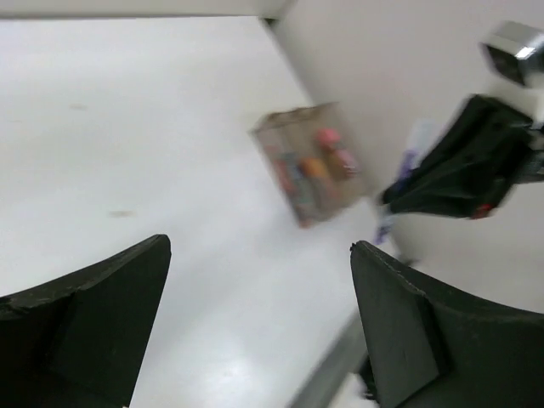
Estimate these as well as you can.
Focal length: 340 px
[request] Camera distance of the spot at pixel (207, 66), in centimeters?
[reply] 65.8
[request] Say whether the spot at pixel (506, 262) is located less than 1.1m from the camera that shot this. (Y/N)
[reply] Y.
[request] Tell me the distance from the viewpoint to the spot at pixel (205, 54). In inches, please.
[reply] 26.2
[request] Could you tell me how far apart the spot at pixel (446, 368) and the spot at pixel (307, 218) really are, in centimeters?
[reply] 61.6
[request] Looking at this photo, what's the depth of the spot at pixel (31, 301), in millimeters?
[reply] 74
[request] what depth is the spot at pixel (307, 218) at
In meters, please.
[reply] 0.682
